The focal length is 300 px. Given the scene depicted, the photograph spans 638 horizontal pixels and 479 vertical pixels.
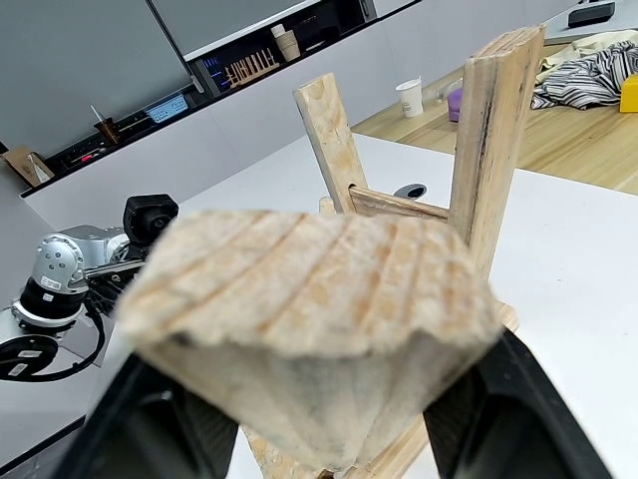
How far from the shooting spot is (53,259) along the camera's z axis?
32.8 cm

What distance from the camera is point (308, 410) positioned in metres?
0.063

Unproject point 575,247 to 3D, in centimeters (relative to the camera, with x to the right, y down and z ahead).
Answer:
(26.0, -0.3, 31.4)

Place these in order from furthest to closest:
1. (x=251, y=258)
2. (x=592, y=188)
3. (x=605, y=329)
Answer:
(x=592, y=188) > (x=605, y=329) > (x=251, y=258)

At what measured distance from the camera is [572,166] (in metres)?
0.434

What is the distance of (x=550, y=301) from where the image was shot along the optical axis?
0.281 m

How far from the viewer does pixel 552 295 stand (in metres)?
0.285

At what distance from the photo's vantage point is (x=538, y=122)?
1.864 feet

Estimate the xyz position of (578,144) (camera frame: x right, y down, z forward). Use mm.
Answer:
(394, -165, 468)

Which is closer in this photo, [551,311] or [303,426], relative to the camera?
[303,426]

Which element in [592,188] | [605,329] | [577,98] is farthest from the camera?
[577,98]

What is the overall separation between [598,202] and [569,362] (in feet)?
0.720

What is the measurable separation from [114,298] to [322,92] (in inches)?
10.61

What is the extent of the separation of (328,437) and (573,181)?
1.629 feet

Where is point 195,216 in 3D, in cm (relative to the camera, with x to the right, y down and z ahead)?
(-2.7, -0.7, 6.2)

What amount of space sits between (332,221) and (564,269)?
13.27 inches

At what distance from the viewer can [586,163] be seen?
0.426 m

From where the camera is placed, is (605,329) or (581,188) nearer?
(605,329)

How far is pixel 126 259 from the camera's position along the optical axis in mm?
289

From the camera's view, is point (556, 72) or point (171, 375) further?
point (556, 72)

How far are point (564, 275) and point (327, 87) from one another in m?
0.285

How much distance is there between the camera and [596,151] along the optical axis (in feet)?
1.436

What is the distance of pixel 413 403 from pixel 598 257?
0.339 m
